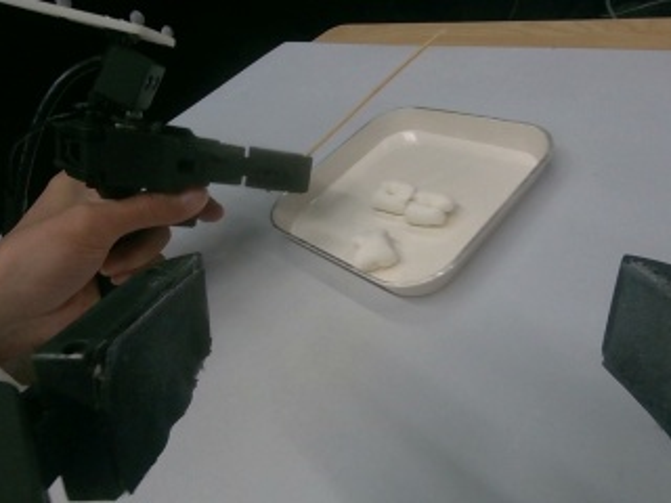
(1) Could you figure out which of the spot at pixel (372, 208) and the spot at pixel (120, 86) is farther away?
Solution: The spot at pixel (372, 208)
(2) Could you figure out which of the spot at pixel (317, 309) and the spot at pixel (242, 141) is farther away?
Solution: The spot at pixel (242, 141)
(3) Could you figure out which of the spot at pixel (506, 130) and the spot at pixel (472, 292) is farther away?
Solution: The spot at pixel (506, 130)
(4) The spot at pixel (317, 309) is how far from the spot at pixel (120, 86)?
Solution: 0.161 m
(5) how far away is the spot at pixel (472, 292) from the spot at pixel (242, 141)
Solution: 0.316 m
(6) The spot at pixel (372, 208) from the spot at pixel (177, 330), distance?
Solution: 0.243 m
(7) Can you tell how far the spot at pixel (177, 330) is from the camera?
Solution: 0.078 m
